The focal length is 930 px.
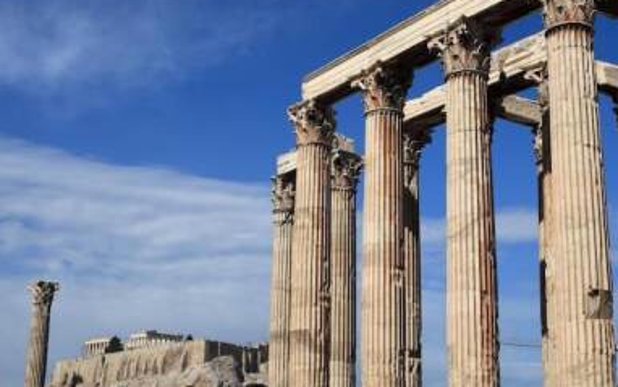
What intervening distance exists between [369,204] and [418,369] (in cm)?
700

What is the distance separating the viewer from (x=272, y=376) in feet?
134

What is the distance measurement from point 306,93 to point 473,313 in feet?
46.1

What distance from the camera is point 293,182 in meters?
45.8

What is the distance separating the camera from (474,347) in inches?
1060

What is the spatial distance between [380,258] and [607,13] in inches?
426

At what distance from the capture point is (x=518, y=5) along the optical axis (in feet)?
93.3

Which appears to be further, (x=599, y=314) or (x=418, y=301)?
(x=418, y=301)

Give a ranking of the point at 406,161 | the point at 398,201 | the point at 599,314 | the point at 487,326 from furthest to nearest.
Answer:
the point at 406,161 → the point at 398,201 → the point at 487,326 → the point at 599,314

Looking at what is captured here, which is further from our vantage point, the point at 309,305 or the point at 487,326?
the point at 309,305

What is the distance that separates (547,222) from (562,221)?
9.40 metres

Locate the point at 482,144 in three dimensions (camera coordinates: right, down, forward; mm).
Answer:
(5378, -1505, 28615)

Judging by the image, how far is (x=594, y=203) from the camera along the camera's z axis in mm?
23946

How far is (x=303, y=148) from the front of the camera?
3744 cm

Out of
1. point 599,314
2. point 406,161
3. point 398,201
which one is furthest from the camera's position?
point 406,161

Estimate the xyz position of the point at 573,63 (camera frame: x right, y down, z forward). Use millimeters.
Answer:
(7187, -3526, 24964)

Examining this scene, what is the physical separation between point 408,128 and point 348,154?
134 inches

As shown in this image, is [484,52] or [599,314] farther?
[484,52]

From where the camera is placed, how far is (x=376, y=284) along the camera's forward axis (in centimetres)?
3145

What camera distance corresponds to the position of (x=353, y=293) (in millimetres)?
38550

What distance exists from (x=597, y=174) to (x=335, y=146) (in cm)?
1869

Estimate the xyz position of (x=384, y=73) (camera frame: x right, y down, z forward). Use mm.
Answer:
(2716, -4319, 33636)

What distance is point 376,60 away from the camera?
33726 millimetres
